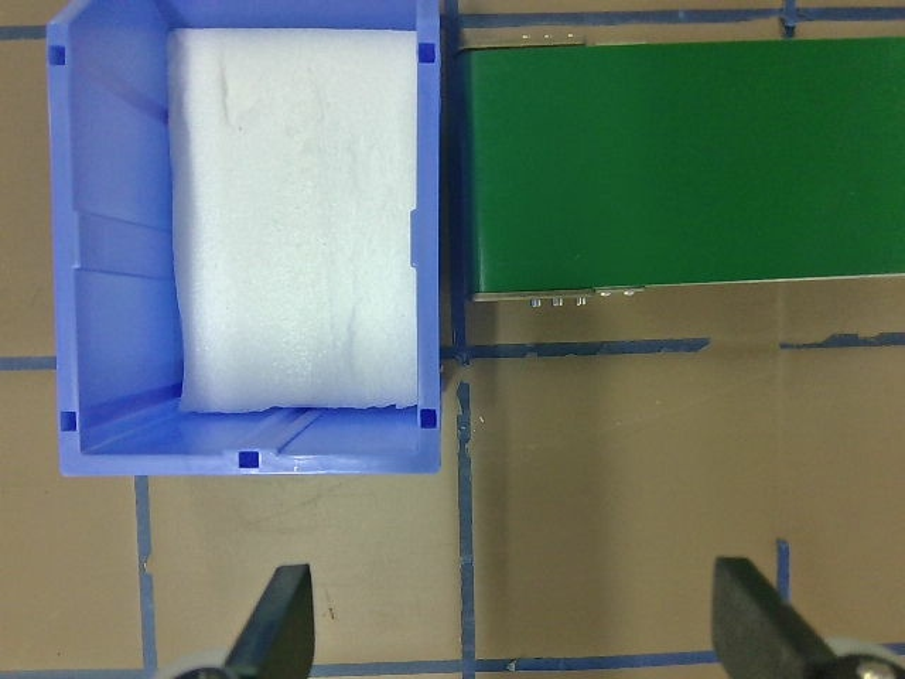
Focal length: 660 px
Which side would I find the blue bin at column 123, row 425 on relative to my fingers, left or right? Answer in JSON. Answer: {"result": "left"}
Would the hand remain short of the blue bin following a 10 cm forward move along its axis? Answer in JSON. Answer: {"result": true}
